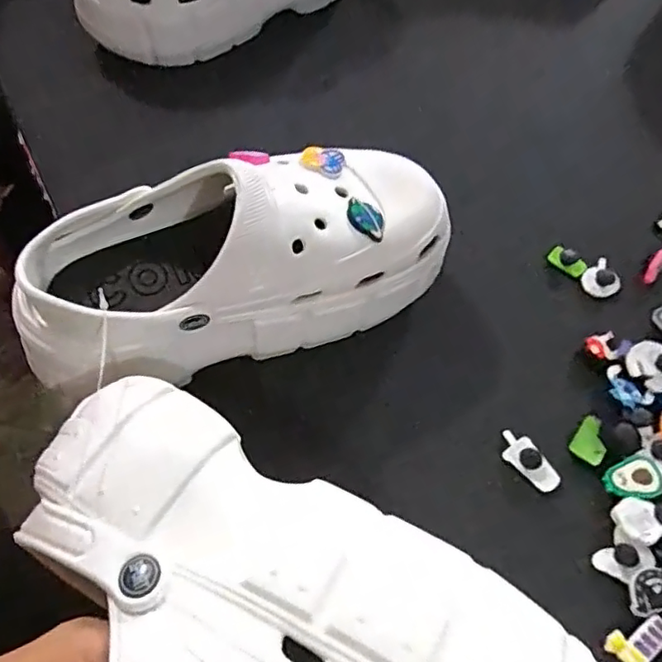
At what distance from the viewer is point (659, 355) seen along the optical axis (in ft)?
1.246

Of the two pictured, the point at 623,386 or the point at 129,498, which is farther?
the point at 623,386

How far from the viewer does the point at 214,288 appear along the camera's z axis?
11.31 inches

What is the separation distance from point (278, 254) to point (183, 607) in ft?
0.535

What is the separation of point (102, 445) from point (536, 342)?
0.849 ft

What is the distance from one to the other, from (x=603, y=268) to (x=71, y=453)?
0.343 metres

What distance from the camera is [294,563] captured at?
0.713 feet

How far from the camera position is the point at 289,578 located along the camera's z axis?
0.701 feet

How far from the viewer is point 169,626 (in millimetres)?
208

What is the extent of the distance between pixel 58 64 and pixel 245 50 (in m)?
0.158

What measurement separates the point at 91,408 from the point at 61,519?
51 mm

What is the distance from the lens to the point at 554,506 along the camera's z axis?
0.344 metres

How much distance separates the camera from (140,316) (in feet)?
0.928

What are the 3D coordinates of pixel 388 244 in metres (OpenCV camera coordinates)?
(0.029, -0.046, 0.328)

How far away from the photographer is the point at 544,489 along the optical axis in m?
0.345

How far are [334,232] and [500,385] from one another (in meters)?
0.135

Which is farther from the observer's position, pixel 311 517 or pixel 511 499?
pixel 511 499

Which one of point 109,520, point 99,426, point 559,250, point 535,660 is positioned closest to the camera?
point 535,660

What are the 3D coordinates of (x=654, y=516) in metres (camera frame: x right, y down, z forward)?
(0.162, 0.094, 0.338)

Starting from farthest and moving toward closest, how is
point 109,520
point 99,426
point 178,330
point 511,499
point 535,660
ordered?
point 511,499, point 178,330, point 99,426, point 109,520, point 535,660

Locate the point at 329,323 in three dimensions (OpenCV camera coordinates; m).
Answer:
(-0.003, -0.005, 0.352)

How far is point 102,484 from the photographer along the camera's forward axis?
0.775ft

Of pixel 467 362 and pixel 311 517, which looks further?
pixel 467 362
